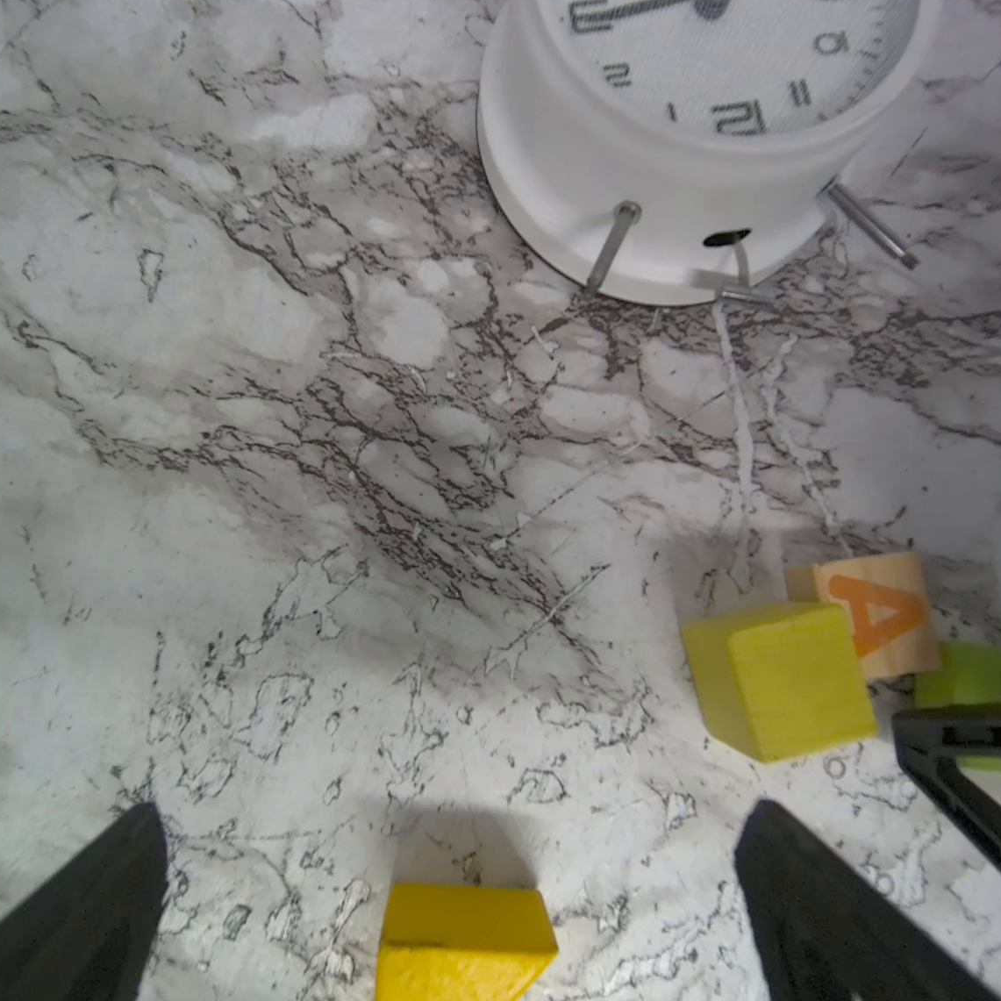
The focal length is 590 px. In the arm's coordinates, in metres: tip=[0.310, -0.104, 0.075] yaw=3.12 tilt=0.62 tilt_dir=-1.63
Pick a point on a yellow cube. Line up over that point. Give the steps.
Yellow cube: at (466, 951)
Spot straight below the gripper: (436, 738)
Gap right in the image ≈ 0.006 m
Gap up in the image ≈ -0.038 m
Image right, in the arm's axes = (cos(yaw), sin(yaw)) = (cos(3.12), sin(3.12)) = (-1.000, 0.022)
Image up, in the arm's axes = (-sin(yaw), cos(yaw)) = (-0.022, -1.000)
Move = gap right × image right + gap up × image up = 0.006 × (-1.000, 0.022) + (-0.038) × (-0.022, -1.000) = (-0.005, 0.038) m
Goal = tip + move = (0.310, -0.104) + (-0.005, 0.038) = (0.305, -0.066) m
Length of the move = √((-0.005)² + 0.038²) = 0.038 m
Lined up to begin with (within 0.02 m)? 0.038 ≥ 0.02, so no
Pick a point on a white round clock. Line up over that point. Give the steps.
White round clock: at (689, 88)
Spot straight below the gripper: (436, 738)
Gap right in the image ≈ 0.063 m
Gap up in the image ≈ 0.153 m
Image right, in the arm's axes = (cos(yaw), sin(yaw)) = (cos(3.12), sin(3.12)) = (-1.000, 0.022)
Image up, in the arm's axes = (-sin(yaw), cos(yaw)) = (-0.022, -1.000)
Move = gap right × image right + gap up × image up = 0.063 × (-1.000, 0.022) + 0.153 × (-0.022, -1.000) = (-0.066, -0.152) m
Goal = tip + move = (0.310, -0.104) + (-0.066, -0.152) = (0.244, -0.256) m
Length of the move = √((-0.066)² + (-0.152)²) = 0.166 m
Lined up to begin with (within 0.02 m)? 0.166 ≥ 0.02, so no
